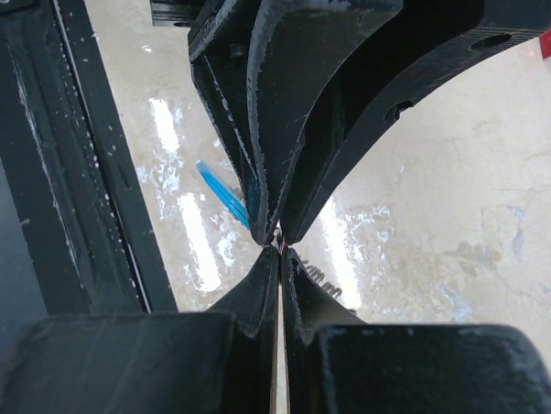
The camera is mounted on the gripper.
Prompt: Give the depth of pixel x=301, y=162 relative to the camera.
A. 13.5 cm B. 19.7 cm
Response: A. 13.5 cm

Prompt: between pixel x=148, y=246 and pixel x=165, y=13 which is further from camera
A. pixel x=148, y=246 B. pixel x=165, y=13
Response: A. pixel x=148, y=246

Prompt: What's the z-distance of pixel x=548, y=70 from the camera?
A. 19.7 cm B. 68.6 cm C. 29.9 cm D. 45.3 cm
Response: D. 45.3 cm

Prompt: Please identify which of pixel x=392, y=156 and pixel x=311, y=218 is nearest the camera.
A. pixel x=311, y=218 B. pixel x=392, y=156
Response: A. pixel x=311, y=218

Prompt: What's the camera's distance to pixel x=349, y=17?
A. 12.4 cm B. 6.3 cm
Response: B. 6.3 cm

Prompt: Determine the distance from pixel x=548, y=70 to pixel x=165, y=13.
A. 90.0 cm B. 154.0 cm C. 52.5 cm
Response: C. 52.5 cm

